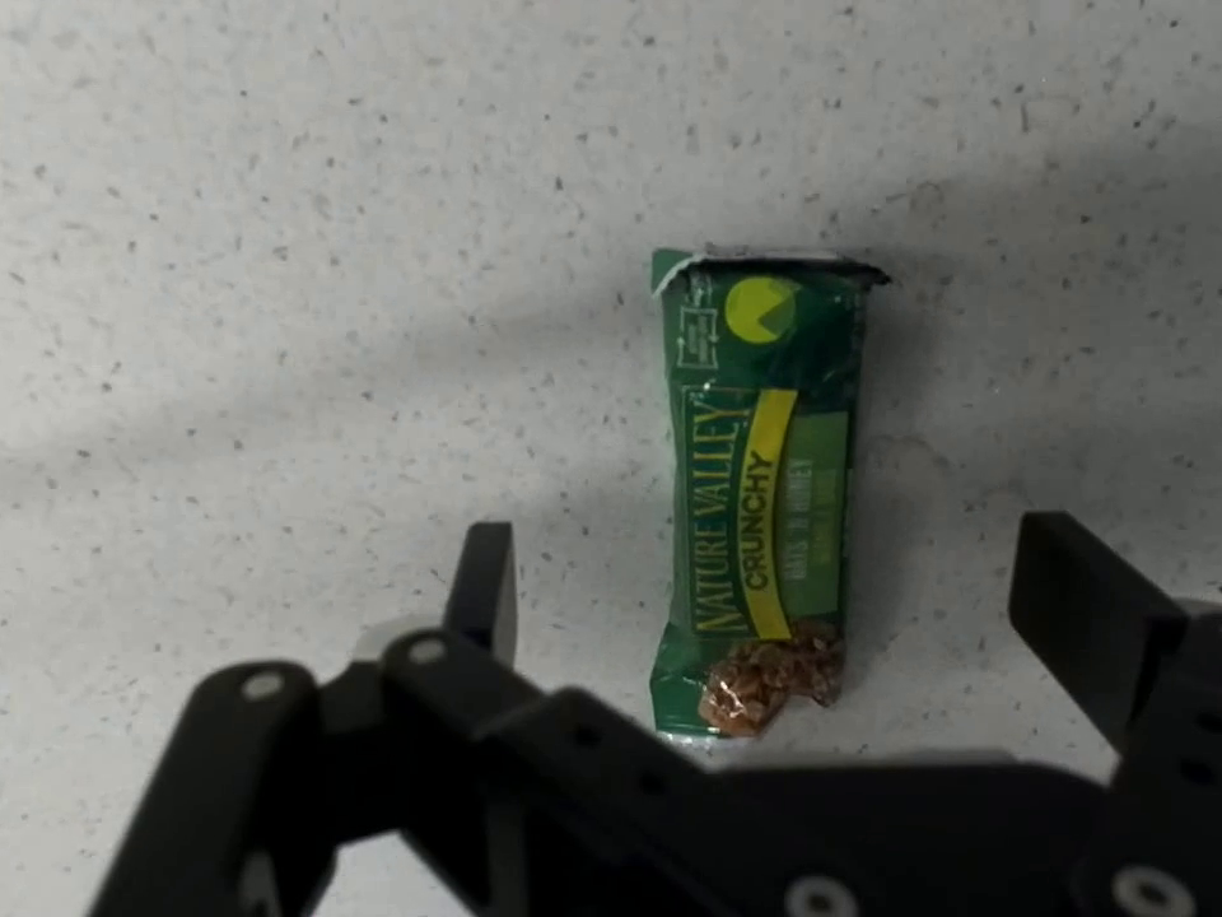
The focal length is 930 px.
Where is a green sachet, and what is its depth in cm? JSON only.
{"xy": [759, 310], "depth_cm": 19.8}
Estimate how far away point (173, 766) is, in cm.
9.6
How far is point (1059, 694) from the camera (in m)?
0.257
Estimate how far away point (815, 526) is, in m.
0.217
